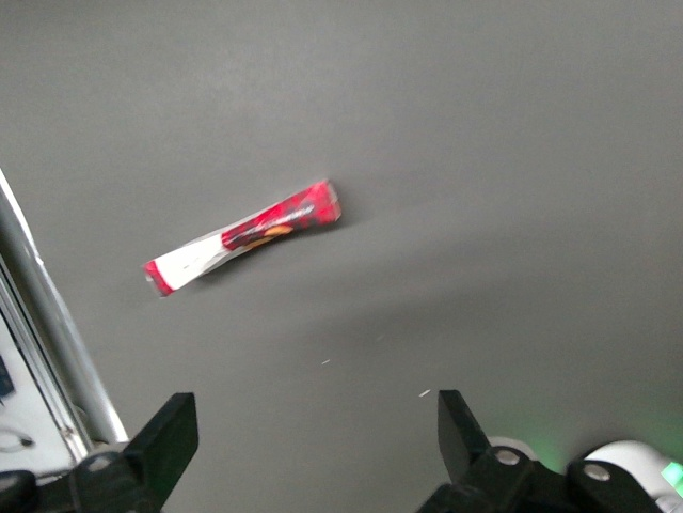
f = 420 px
[INFO] camera-nearest of the red cookie box near x=243, y=236 and the spot at pixel x=667, y=126: The red cookie box near x=243, y=236.
[INFO] the spot at pixel x=218, y=120 camera range: 50 centimetres.
[INFO] the spot at pixel x=634, y=111 camera depth: 51 centimetres.
[INFO] the spot at pixel x=561, y=43 depth: 49 centimetres.
